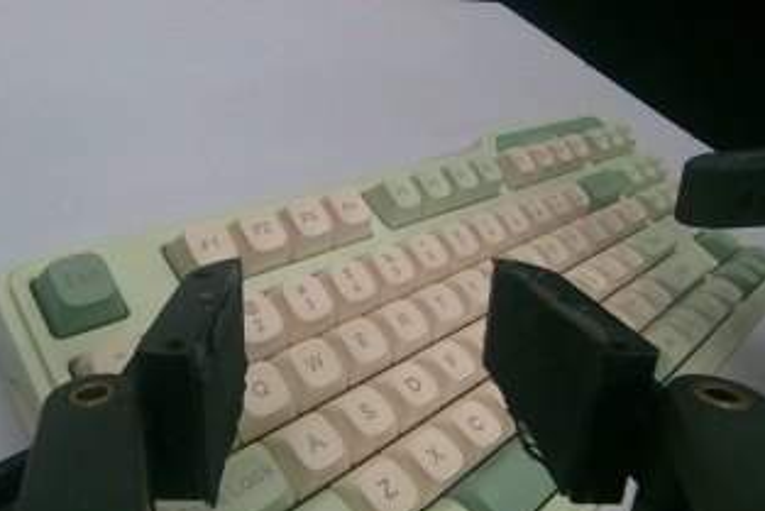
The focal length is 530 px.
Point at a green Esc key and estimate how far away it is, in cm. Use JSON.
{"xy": [76, 292], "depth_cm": 13.3}
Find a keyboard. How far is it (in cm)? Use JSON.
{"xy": [387, 490], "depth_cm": 13.1}
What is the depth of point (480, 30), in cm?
48.9
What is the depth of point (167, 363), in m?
0.072
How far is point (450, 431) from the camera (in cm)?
15.0
